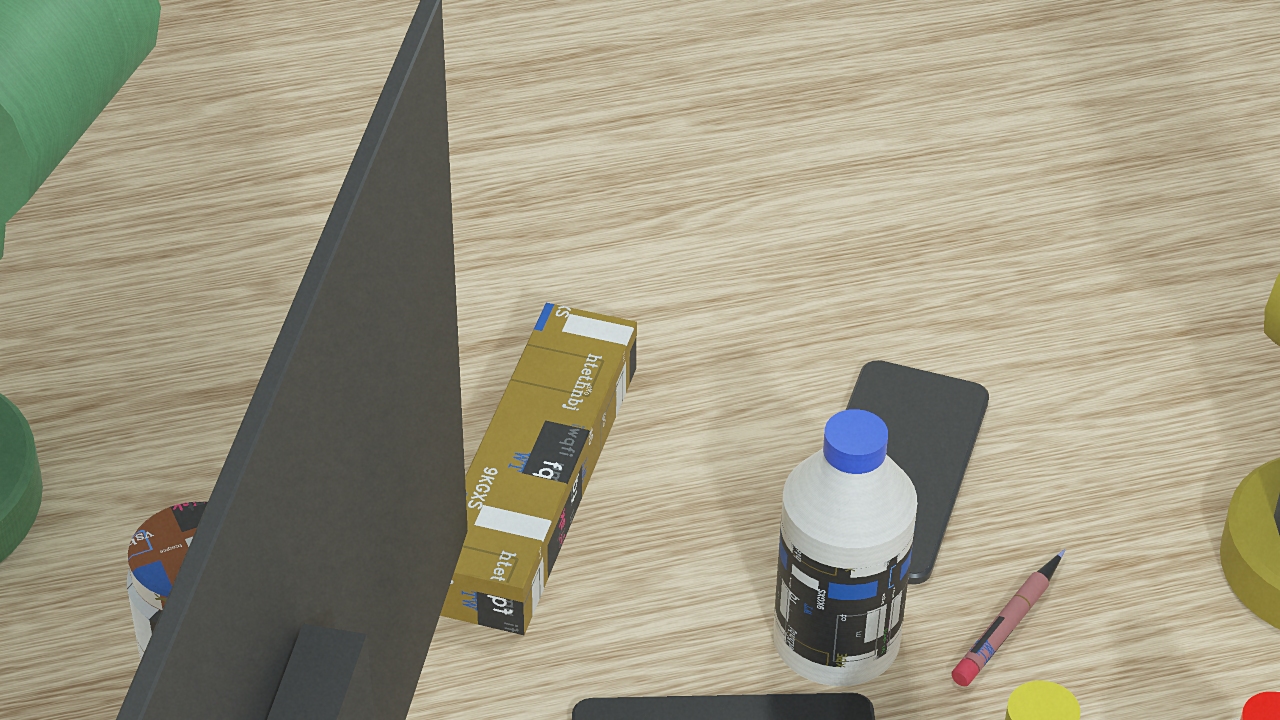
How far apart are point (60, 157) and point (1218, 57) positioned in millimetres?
841

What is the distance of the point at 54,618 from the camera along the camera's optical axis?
1.404 m

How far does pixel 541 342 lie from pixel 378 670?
1.115 ft

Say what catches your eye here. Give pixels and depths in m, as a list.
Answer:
- box [538,463]: 1.433 m
- bottle [844,555]: 1.309 m

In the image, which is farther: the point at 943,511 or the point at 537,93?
the point at 537,93

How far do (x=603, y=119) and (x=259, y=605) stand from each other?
2.490 ft

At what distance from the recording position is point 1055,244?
161.5 centimetres

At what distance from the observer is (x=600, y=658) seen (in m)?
1.389

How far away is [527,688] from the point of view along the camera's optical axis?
4.512 ft

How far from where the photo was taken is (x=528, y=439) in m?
1.445

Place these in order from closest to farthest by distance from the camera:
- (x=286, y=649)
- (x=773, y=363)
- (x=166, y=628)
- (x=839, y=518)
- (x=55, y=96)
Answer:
(x=166, y=628) < (x=286, y=649) < (x=55, y=96) < (x=839, y=518) < (x=773, y=363)

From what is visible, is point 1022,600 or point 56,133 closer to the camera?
point 56,133

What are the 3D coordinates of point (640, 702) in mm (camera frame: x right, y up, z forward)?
(0, -169, 1359)

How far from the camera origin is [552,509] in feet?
4.625

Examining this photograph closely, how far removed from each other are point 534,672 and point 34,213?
1.506ft

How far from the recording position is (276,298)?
157.5 centimetres

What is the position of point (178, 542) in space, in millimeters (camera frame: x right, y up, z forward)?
(-209, -83, 1245)

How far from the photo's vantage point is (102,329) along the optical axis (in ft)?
5.102
